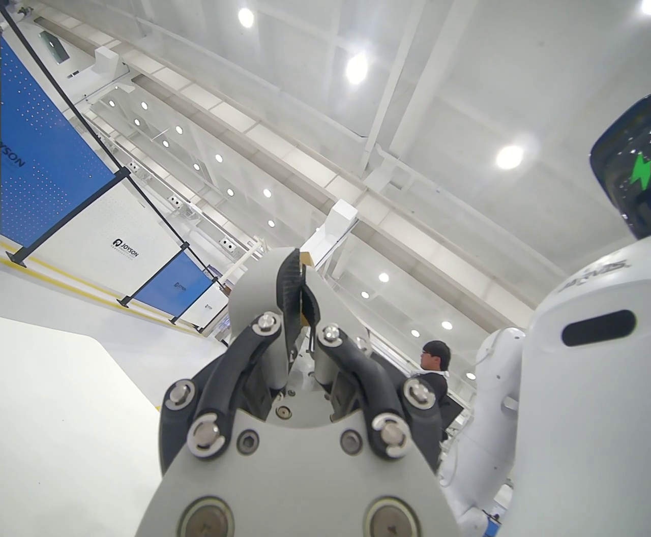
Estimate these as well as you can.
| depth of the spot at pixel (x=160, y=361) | 254 cm |
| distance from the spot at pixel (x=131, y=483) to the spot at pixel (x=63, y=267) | 270 cm |
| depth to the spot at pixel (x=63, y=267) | 212 cm |
